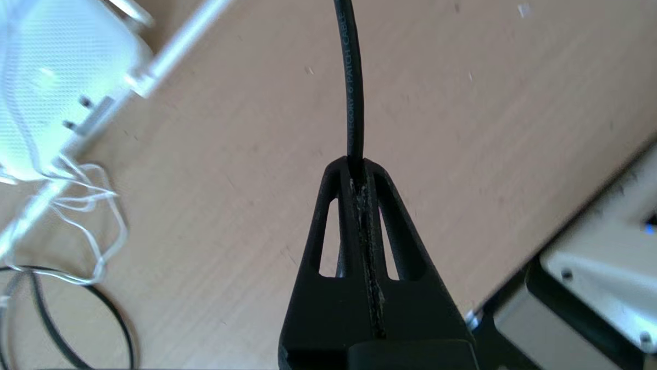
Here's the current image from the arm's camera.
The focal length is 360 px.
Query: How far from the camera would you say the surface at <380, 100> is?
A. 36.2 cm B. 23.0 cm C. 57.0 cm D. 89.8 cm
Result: A.
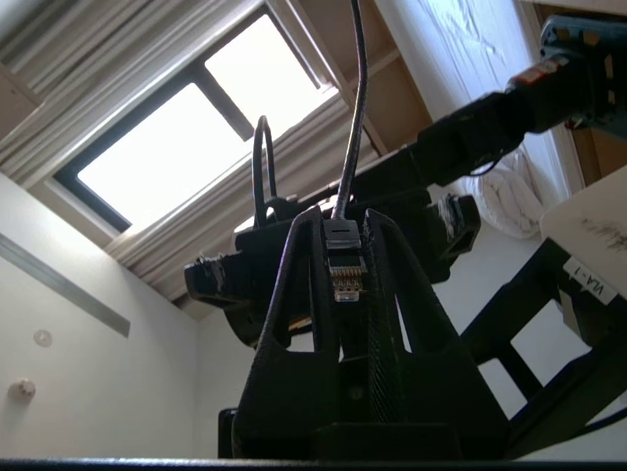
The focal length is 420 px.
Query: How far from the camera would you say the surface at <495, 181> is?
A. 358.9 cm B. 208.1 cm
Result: B.
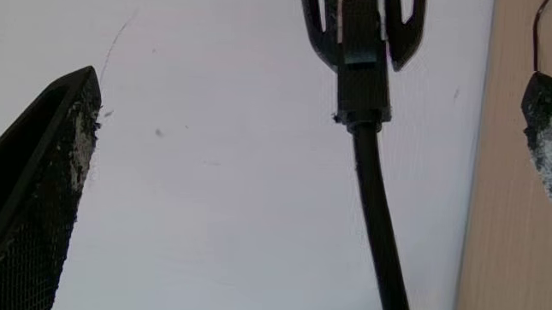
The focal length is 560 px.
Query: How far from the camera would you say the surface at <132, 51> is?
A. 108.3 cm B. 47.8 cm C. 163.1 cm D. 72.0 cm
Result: B.
